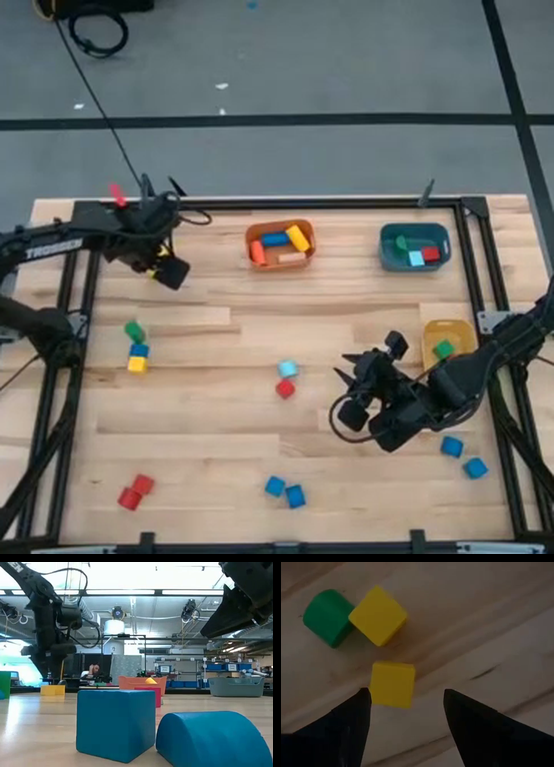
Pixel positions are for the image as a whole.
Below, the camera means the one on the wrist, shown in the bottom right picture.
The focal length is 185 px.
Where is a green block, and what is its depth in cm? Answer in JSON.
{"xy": [327, 617], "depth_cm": 12.2}
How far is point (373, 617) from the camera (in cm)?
11.2
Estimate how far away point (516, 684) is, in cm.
14.5
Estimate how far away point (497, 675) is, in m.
0.144
